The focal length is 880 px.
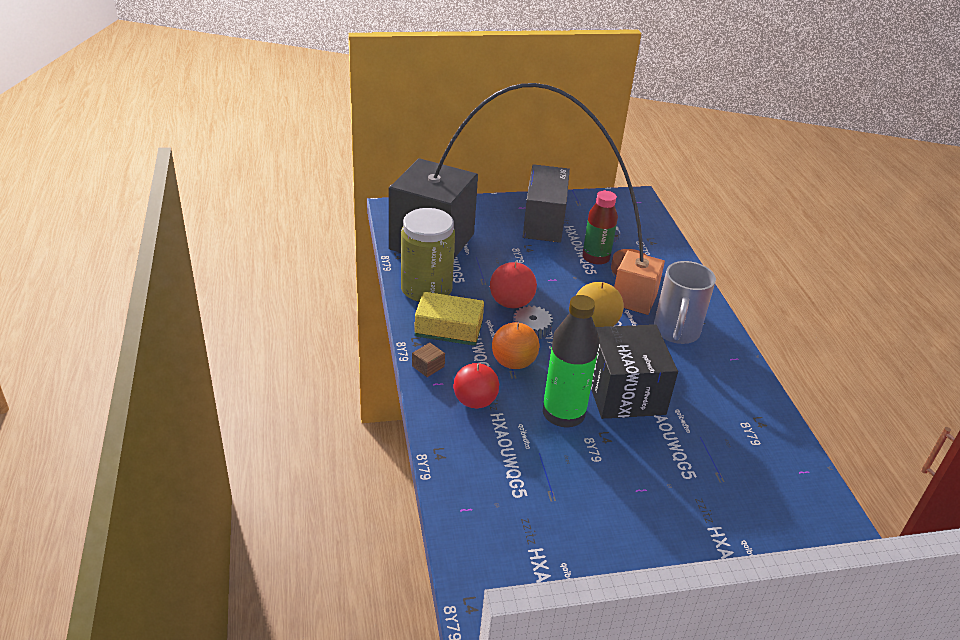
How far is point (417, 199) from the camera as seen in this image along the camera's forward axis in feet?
4.45

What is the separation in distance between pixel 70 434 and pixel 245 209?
3.451ft

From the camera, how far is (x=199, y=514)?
1468 mm

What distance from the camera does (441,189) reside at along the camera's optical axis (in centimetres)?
136.8

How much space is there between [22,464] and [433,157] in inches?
46.75

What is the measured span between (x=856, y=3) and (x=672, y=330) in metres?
2.68

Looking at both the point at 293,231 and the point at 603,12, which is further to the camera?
the point at 603,12

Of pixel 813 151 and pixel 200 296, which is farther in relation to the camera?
pixel 813 151

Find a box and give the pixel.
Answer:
(632, 372)

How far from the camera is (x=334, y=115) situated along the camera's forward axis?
348.6 centimetres

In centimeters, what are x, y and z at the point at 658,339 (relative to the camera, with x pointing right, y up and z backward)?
(23.7, -2.6, -117.5)

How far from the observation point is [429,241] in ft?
4.14

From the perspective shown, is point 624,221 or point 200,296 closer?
point 624,221

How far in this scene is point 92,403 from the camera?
2.19 m

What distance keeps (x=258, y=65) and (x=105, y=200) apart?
1177mm

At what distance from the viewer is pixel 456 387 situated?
45.08 inches

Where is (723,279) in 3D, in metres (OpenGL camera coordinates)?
(0.764, 0.127, -2.773)

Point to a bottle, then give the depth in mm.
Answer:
[600, 229], 1402 mm

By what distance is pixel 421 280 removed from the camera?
1302 millimetres
